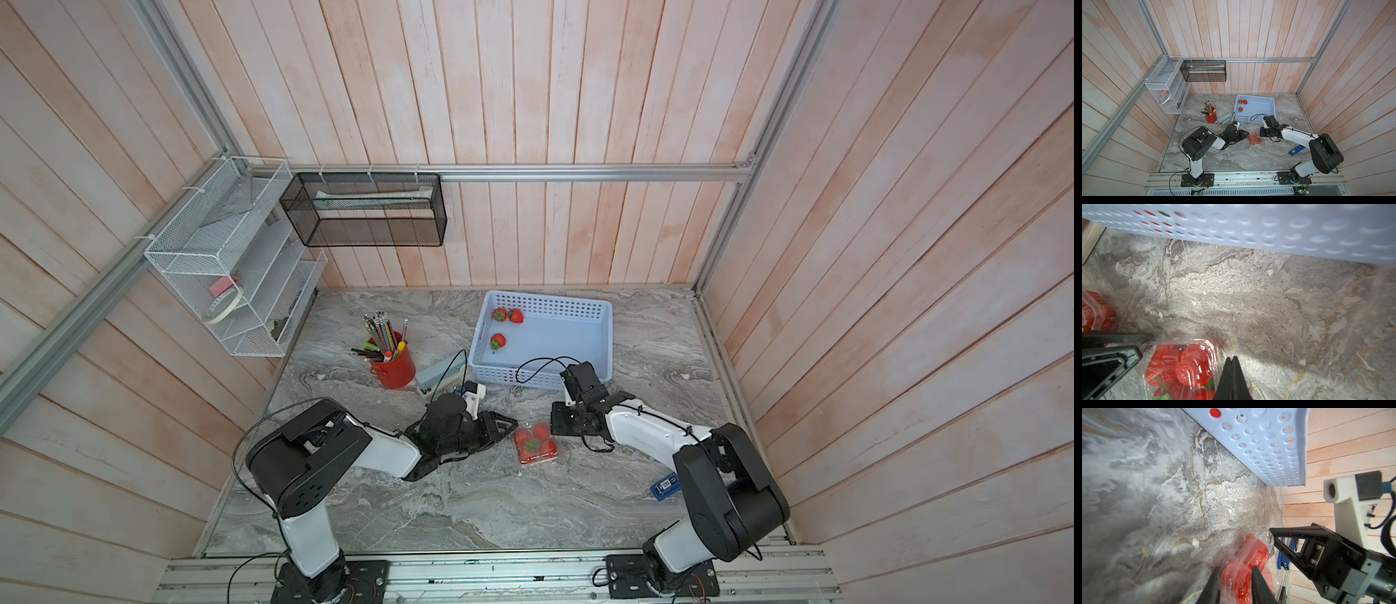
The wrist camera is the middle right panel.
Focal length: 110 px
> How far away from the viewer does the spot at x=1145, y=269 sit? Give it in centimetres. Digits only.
17
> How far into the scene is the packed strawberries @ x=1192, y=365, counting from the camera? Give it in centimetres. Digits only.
11
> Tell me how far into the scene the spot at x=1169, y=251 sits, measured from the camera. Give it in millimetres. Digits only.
149
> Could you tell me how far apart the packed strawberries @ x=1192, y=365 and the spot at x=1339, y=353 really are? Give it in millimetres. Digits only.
136
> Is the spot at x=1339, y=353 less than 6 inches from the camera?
yes
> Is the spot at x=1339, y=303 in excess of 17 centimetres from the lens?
no
